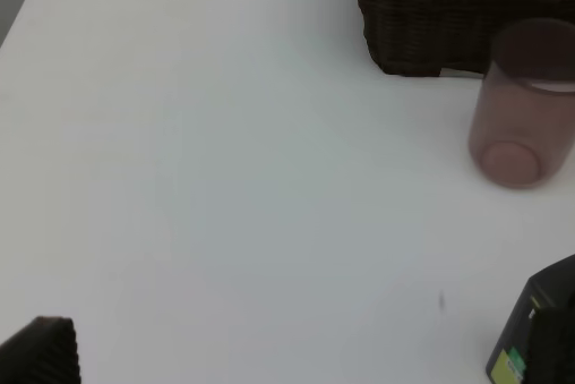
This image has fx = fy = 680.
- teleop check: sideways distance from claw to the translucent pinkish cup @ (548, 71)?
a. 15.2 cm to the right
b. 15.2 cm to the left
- a. 15.2 cm to the right
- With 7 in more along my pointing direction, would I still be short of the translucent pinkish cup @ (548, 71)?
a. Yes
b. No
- a. Yes
